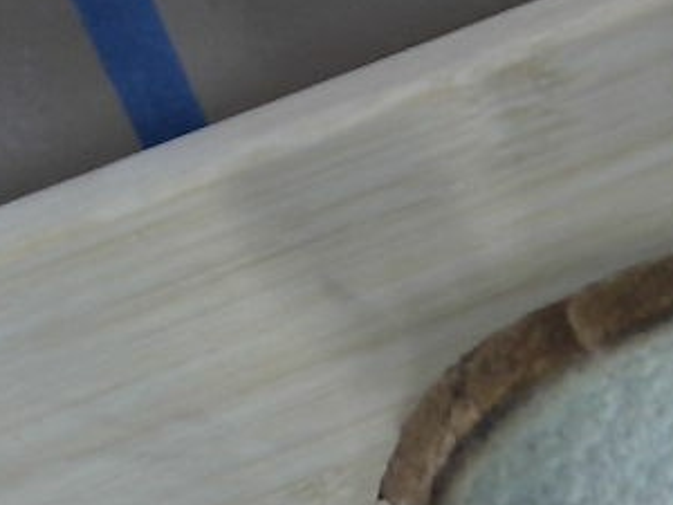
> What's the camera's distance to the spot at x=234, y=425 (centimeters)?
That's 15.5 centimeters.
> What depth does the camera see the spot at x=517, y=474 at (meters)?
That's 0.146 meters.
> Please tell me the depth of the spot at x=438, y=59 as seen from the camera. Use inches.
The depth is 5.6 inches.
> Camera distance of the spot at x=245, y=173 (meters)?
Roughly 0.139 meters from the viewpoint.
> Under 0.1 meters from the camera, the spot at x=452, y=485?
No.
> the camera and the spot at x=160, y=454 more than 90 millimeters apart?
Yes.
